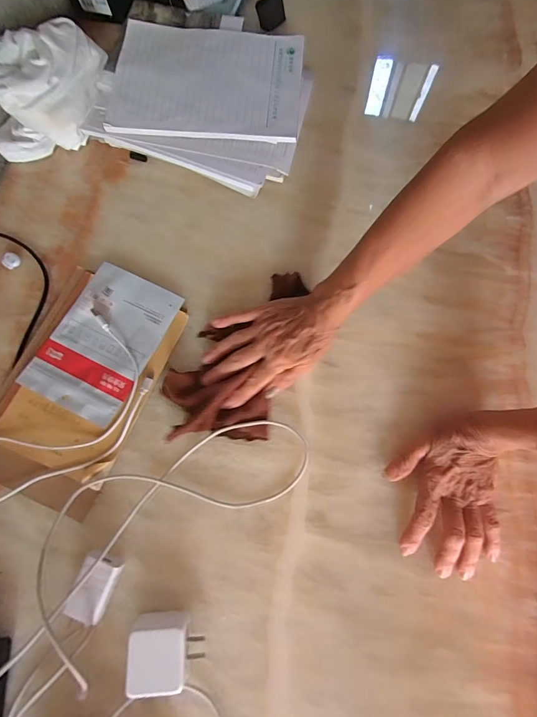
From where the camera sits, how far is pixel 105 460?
0.395 meters

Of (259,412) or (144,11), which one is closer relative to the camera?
(259,412)

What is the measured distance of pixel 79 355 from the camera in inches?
16.35

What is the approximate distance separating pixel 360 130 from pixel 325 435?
1.422 feet

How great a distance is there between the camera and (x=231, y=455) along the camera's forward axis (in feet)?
1.317

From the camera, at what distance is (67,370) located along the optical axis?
1.344 feet

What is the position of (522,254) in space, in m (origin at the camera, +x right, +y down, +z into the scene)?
(0.336, -0.140, 0.438)

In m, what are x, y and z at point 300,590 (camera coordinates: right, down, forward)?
(0.033, 0.221, 0.376)

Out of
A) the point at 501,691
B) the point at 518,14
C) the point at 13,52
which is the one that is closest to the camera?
the point at 501,691

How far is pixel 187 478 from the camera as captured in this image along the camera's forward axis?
1.297 ft

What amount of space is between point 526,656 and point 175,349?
0.457m

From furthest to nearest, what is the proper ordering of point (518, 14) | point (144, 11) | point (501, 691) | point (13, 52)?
point (518, 14)
point (144, 11)
point (13, 52)
point (501, 691)

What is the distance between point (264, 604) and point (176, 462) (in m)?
0.160

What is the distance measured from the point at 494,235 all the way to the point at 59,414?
582 mm

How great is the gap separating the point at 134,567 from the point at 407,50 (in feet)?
2.644

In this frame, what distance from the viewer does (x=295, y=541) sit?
0.384 meters

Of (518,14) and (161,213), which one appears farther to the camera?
(518,14)

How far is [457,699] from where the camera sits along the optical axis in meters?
0.356

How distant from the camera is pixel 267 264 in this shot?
0.446 m

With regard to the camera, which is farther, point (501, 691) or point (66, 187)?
point (66, 187)

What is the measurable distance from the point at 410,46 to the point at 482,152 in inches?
18.42

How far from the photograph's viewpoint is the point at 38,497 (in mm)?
392

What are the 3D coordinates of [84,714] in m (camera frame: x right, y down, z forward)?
(-0.161, 0.306, 0.357)
